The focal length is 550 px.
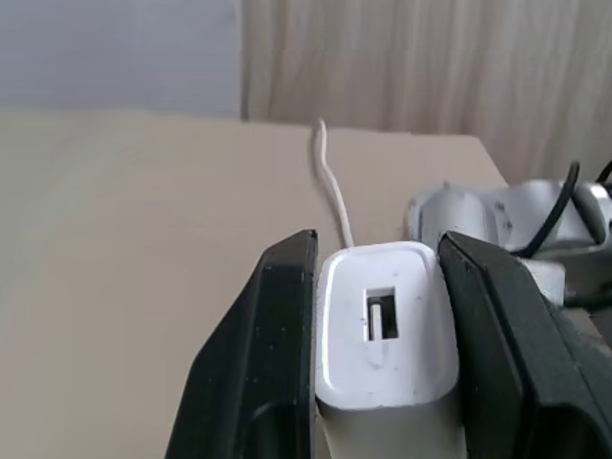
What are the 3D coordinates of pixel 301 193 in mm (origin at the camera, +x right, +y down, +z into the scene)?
(-4, -35, 524)

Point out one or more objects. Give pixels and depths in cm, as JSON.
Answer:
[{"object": "white charger", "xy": [386, 340], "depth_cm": 8.1}]

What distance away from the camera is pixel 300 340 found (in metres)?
0.067

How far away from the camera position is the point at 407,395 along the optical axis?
2.94 inches

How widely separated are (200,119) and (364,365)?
26.51 inches

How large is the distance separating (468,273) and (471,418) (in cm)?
2.0

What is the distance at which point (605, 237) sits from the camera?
0.285 meters

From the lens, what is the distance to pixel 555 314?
0.068 meters

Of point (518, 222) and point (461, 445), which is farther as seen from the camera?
point (518, 222)

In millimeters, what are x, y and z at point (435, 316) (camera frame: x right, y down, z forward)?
(20, 13, 84)

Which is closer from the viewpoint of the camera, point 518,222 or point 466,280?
point 466,280

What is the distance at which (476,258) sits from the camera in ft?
0.265

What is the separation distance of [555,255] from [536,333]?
0.806ft

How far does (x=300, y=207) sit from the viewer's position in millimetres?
501

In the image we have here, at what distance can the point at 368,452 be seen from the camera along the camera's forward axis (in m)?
0.081

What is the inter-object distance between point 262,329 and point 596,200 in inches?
10.89

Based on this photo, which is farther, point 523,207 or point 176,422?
point 523,207

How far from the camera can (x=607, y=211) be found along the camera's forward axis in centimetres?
28.8
